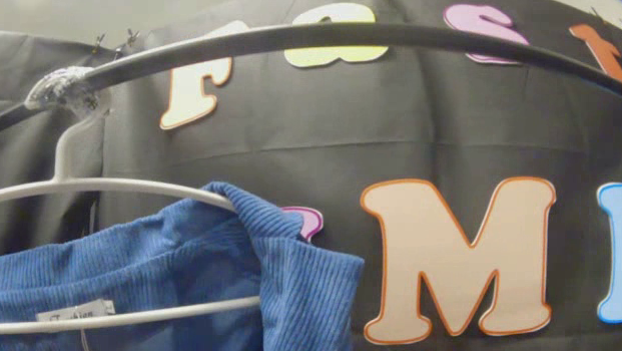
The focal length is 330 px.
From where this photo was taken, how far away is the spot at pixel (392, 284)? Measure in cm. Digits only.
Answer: 48.8
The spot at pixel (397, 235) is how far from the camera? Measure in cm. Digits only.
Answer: 50.6
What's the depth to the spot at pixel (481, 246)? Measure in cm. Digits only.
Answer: 46.9
